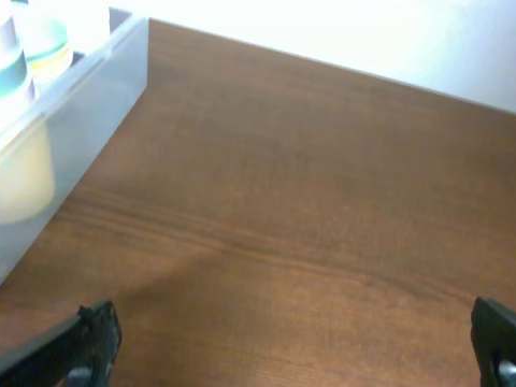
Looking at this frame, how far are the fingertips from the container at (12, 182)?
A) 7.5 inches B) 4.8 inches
A) 7.5 inches
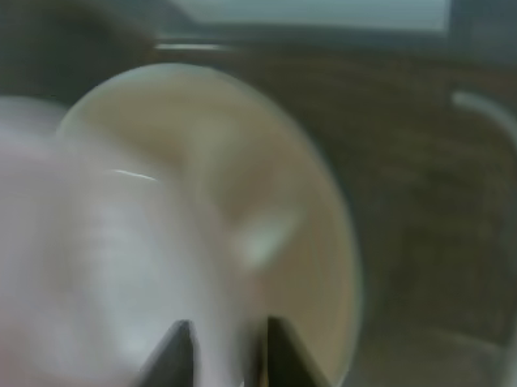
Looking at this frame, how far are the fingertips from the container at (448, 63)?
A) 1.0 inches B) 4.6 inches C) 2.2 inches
B) 4.6 inches
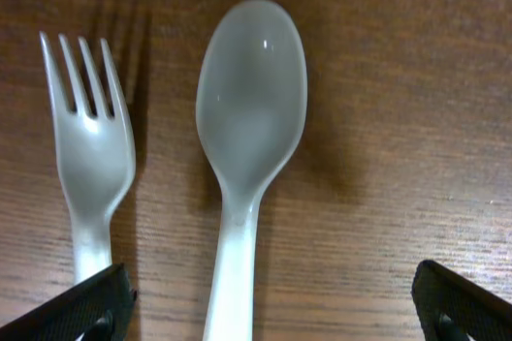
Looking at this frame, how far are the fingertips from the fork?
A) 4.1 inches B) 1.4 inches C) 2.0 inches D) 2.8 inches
D) 2.8 inches
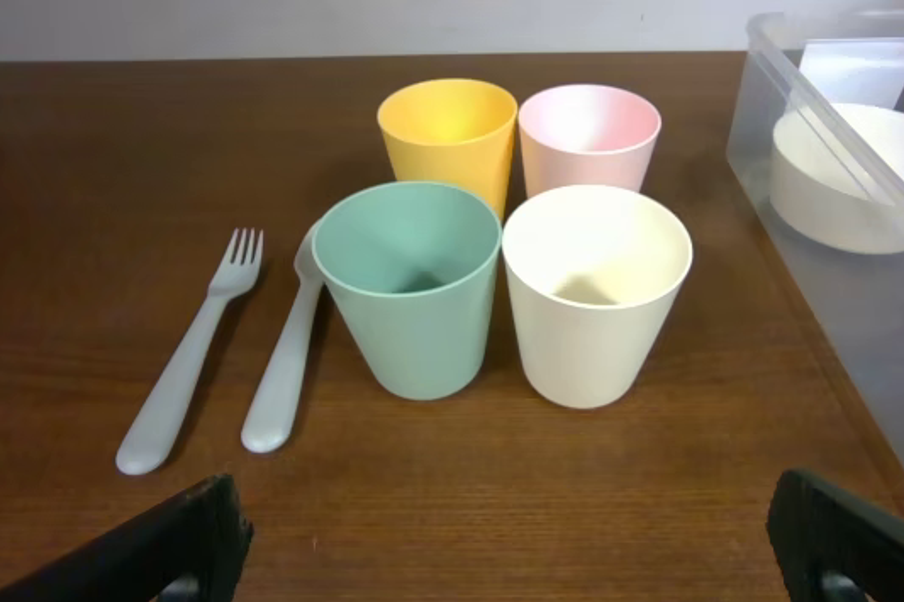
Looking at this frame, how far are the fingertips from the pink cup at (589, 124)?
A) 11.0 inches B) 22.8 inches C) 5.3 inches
A) 11.0 inches
